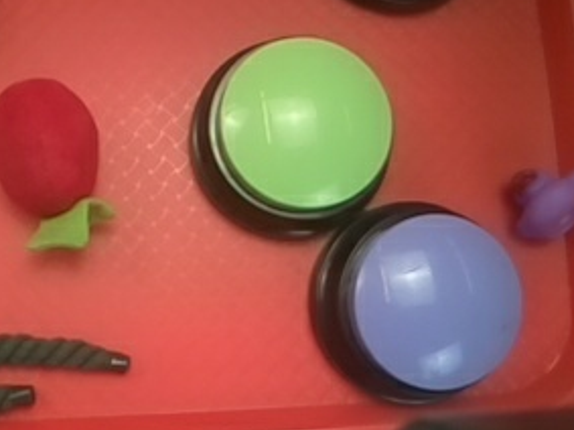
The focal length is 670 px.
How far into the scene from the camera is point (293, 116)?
283 mm

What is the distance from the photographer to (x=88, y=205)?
263mm

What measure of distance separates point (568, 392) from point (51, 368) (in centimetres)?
22.7

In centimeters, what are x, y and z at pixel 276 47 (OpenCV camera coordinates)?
(-0.4, -6.9, 28.7)

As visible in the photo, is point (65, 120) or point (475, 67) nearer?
point (65, 120)

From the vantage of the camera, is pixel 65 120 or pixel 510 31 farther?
pixel 510 31

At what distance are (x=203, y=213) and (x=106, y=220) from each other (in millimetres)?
43

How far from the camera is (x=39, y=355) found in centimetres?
27.1

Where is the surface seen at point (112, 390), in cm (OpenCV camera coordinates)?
(-7.3, 7.5, 27.8)

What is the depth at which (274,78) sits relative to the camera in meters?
0.284

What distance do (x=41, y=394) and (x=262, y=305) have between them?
0.105 meters

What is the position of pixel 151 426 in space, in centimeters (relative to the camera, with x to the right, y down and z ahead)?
(-5.5, 8.9, 27.3)

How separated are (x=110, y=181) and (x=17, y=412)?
11.0cm

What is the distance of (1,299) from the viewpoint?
0.273 m

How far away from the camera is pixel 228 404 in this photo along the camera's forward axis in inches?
11.38

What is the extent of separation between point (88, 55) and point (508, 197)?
0.667ft

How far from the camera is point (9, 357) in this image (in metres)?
0.267

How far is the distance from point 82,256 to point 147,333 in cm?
4.4

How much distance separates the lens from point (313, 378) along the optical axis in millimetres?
299

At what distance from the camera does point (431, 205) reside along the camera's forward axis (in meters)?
0.305
